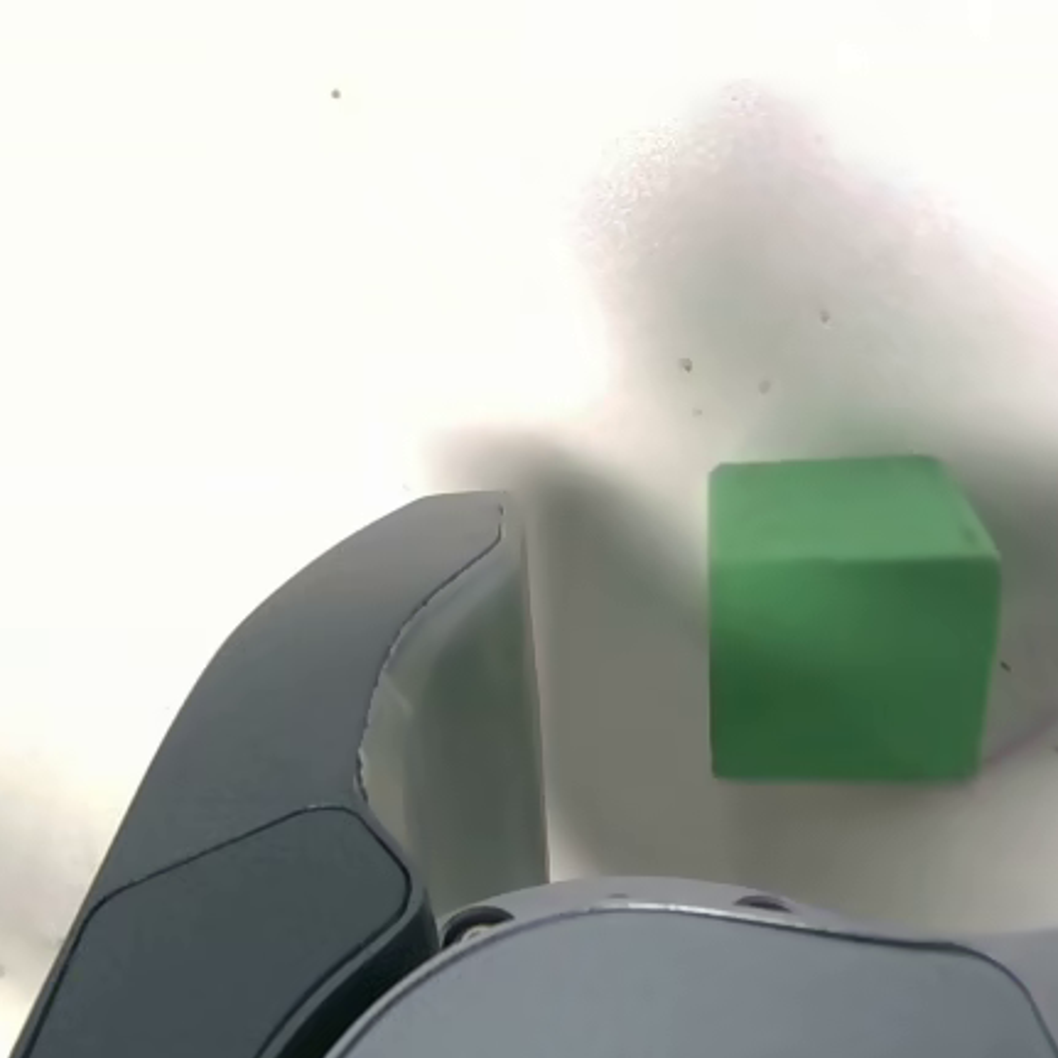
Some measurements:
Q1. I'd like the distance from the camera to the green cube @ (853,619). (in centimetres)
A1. Close to 13.8 centimetres.

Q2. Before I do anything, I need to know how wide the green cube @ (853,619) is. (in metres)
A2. I'd say 0.040 metres.

